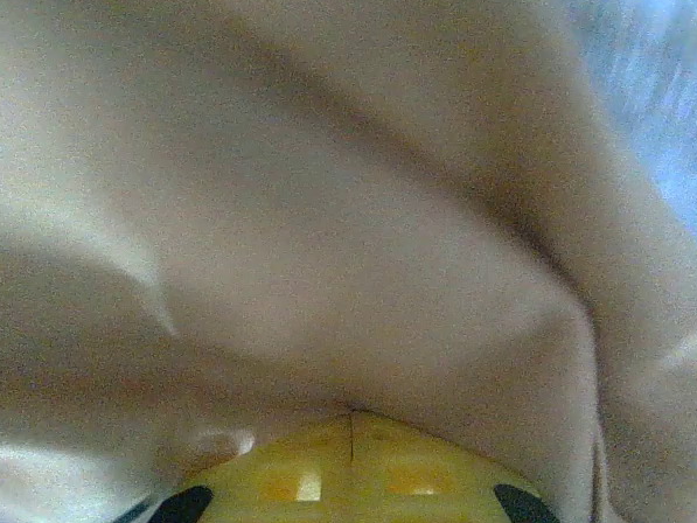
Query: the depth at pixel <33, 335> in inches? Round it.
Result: 3 inches.
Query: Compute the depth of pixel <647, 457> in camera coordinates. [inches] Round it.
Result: 3 inches.
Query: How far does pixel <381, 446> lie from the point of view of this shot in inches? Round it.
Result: 3 inches.
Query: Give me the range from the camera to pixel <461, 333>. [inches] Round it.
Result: 3 inches.
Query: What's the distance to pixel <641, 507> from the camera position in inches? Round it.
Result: 3 inches.
